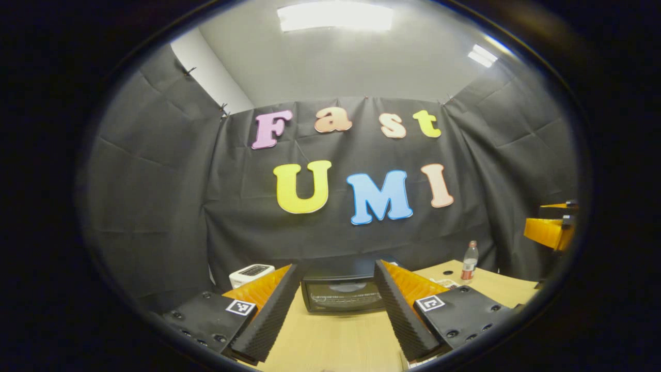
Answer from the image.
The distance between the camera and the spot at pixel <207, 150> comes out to 93.5 centimetres.
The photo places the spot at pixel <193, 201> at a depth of 75.5 centimetres.
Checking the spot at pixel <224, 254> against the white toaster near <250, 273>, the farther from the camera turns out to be the spot at pixel <224, 254>.
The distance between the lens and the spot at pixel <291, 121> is 116.2 centimetres.
